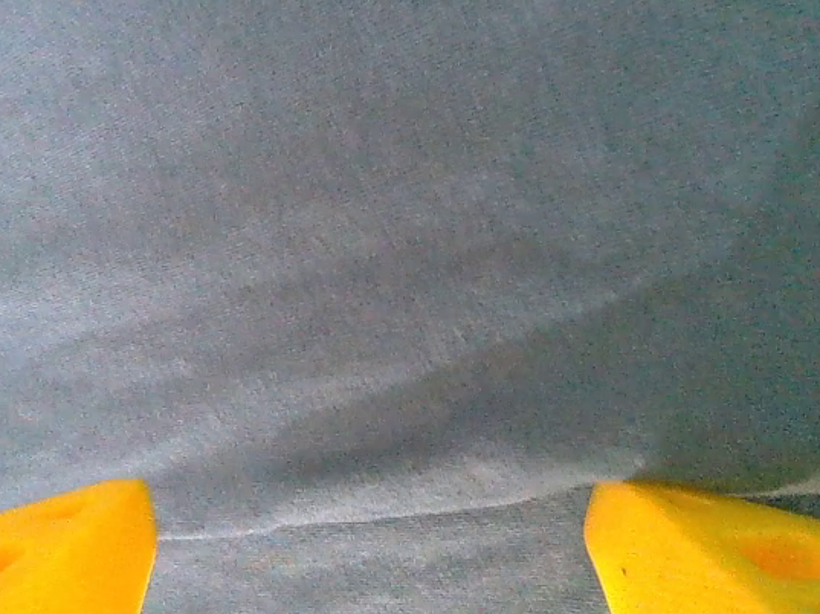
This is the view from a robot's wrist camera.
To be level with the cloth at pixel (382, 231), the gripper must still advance 2.2 cm.
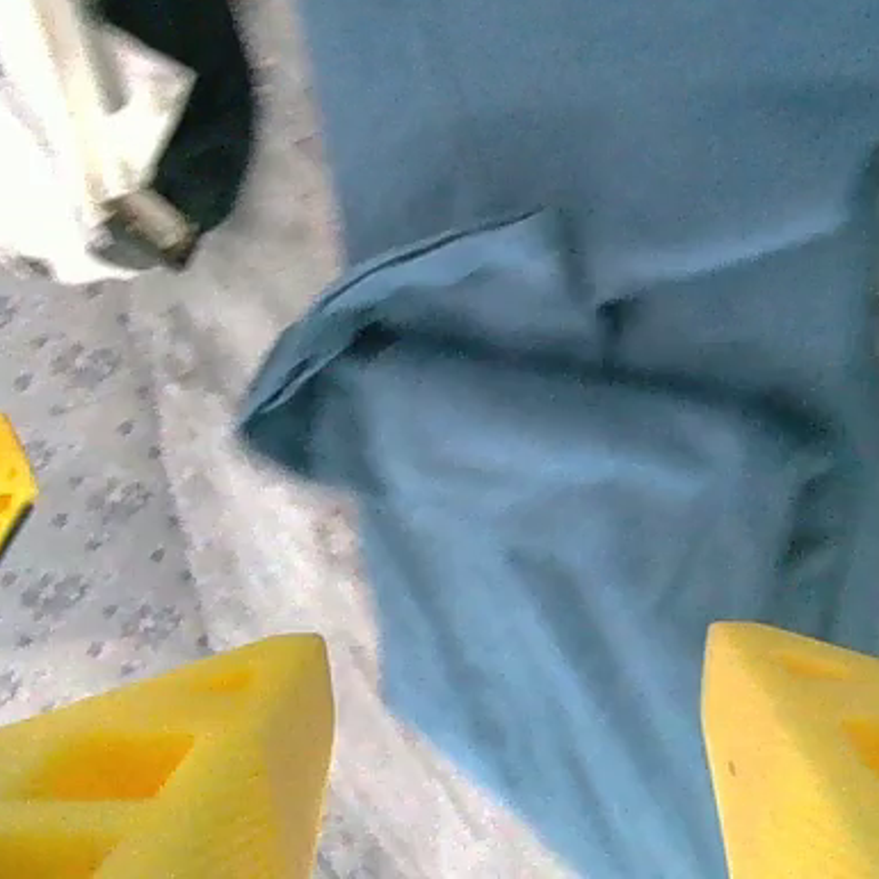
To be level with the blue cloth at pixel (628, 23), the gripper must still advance 13.6 cm.
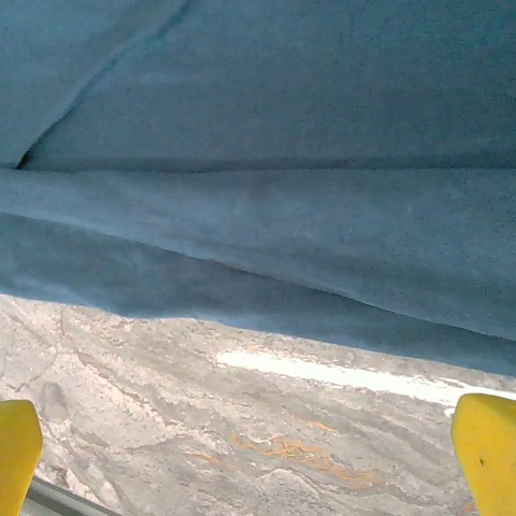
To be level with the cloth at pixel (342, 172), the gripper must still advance 10.0 cm.
